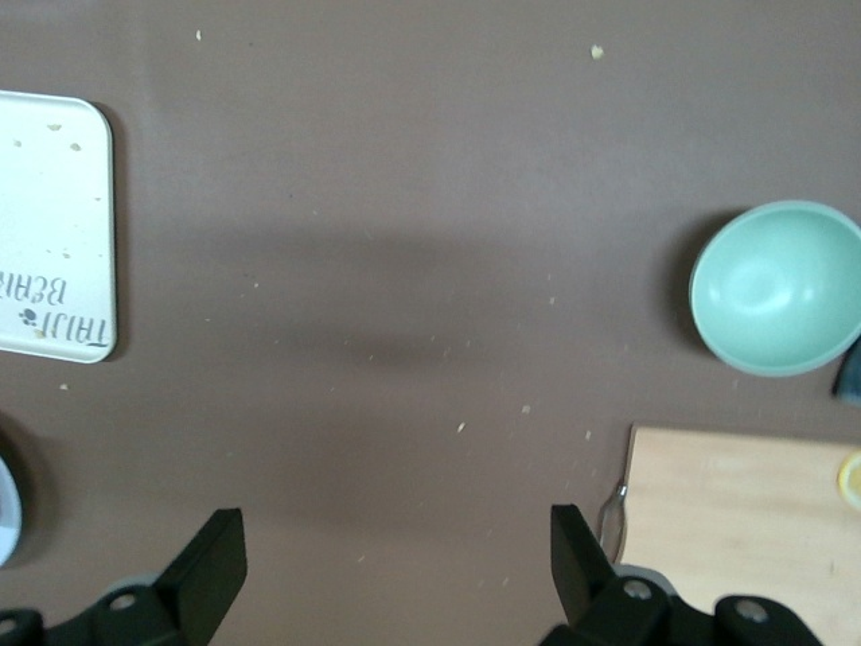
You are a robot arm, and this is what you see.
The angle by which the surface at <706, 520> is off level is 0°.
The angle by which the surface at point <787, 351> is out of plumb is 32°.
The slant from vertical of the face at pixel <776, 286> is 79°.
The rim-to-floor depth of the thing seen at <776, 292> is 4 cm.
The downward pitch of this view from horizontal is 76°.
